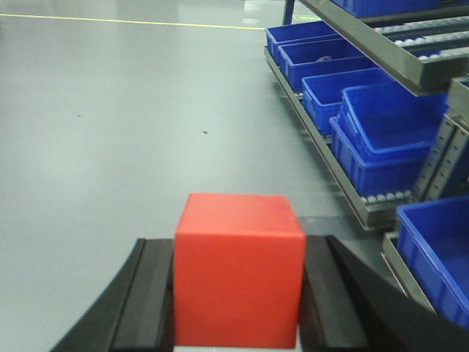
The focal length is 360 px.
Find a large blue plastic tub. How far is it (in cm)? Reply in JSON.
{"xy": [434, 238], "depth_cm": 104.9}
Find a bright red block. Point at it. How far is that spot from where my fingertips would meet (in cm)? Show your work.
Where the fingertips would meet: pixel (233, 253), depth ≈ 12.0 cm
Bright red block: pixel (239, 243), depth ≈ 9.7 cm
Forward = object depth − fingertip depth = 9.7 − 12.0 = -2.3 cm
Right of the fingertips ≈ 0.2 cm
Down from the fingertips ≈ -0.8 cm
Total distance = √(forward² + right² + down²) = √((-2.3)² + 0.2² + (-0.8)²) = 2.4 cm
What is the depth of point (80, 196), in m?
1.545
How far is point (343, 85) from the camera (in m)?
1.845
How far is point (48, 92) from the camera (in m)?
2.300
